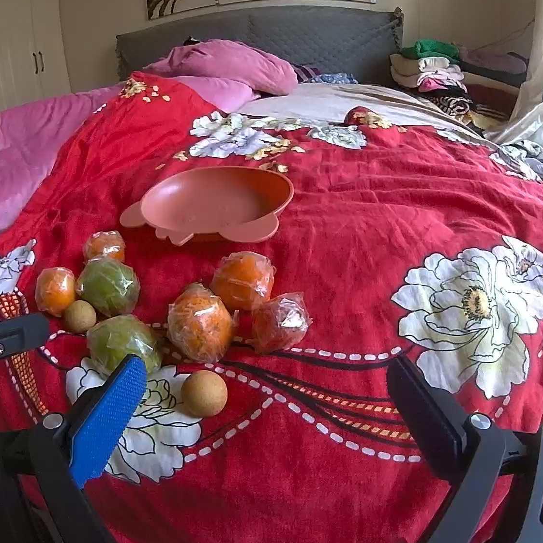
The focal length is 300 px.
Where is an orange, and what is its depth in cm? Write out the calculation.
Location: (241, 281)
Opposite edges: (234, 311), (252, 251)
Size in the image = sqrt((252 - 234)^2 + (311 - 251)^2) = 63 px
Physical size ≈ 4.2 cm
Depth = focal length * physical size / size in the image = 300 * 4.2 / 63 = 20.0 cm
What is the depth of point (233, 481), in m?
0.119
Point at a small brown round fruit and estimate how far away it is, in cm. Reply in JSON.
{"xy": [203, 390], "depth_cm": 14.5}
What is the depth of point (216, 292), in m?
0.193
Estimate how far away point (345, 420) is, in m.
0.135
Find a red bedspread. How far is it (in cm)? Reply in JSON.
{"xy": [414, 246], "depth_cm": 21.5}
